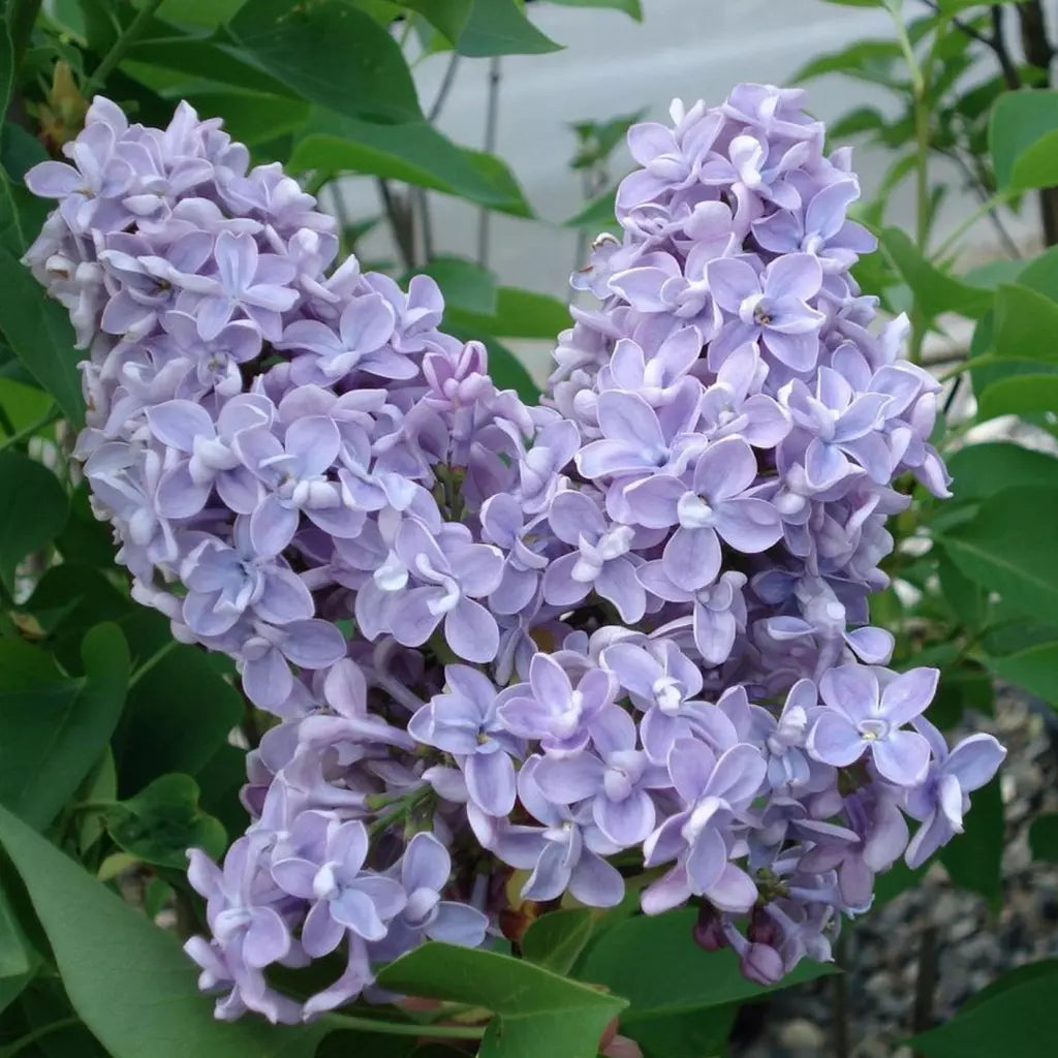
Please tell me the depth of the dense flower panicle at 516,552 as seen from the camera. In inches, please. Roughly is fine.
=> The dense flower panicle at 516,552 sits about 10 inches away.
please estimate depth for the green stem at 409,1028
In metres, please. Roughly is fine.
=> Maybe 0.27 metres.
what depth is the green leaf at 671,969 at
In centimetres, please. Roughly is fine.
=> Its depth is about 35 centimetres.
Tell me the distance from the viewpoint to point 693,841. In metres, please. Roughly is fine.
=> Roughly 0.24 metres from the viewpoint.
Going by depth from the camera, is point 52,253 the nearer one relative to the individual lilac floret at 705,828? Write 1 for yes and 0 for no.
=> 0
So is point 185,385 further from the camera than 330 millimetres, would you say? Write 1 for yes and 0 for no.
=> 0
